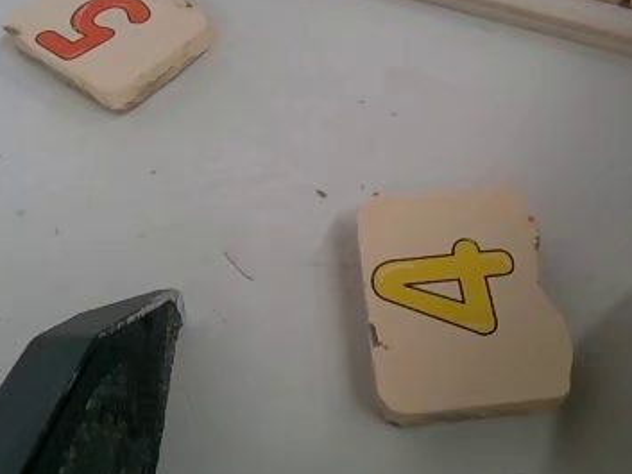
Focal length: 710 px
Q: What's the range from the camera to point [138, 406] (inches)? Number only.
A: 3.3
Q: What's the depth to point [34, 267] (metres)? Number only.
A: 0.112
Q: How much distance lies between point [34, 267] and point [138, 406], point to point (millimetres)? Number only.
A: 39
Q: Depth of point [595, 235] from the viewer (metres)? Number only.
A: 0.110
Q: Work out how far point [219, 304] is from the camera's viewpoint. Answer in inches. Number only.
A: 4.2
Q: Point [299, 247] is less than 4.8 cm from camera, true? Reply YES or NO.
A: NO.
